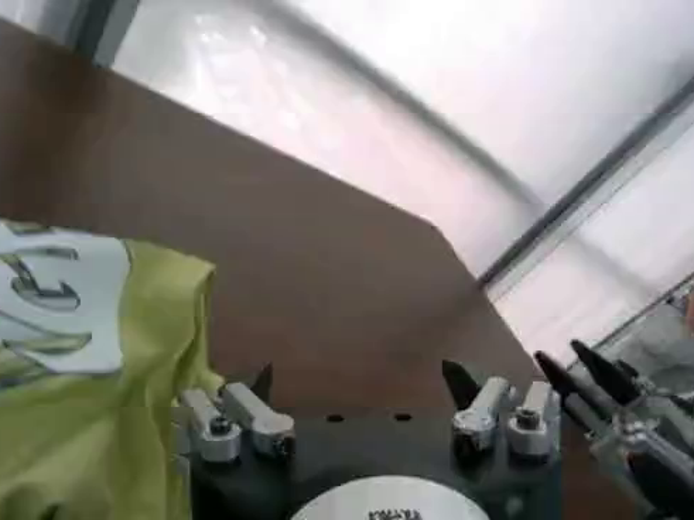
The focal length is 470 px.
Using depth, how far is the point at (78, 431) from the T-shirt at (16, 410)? 2.8 cm
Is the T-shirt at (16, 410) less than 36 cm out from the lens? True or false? True
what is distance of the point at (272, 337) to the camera 36.7 cm
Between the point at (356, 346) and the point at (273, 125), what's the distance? 55.0 cm
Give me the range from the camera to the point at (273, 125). 85.0 cm
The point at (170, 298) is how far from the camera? 27.1 cm
